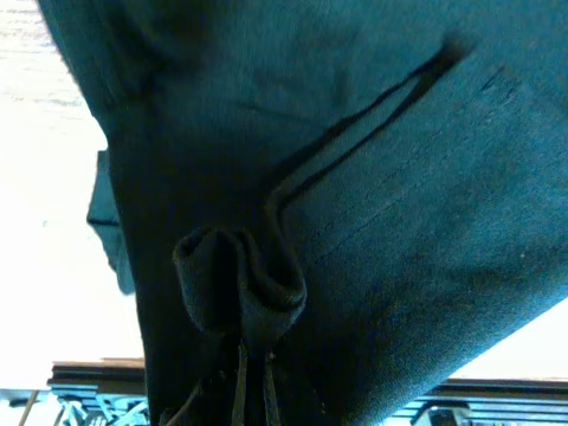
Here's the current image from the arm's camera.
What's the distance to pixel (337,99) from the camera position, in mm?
Approximately 191 millimeters
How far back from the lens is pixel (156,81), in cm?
Approximately 18.1 centimeters
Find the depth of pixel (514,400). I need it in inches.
Approximately 15.8 inches
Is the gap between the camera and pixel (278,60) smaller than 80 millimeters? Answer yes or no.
No
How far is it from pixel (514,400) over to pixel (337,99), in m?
Approximately 0.383 meters
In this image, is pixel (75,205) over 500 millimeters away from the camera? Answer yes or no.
No
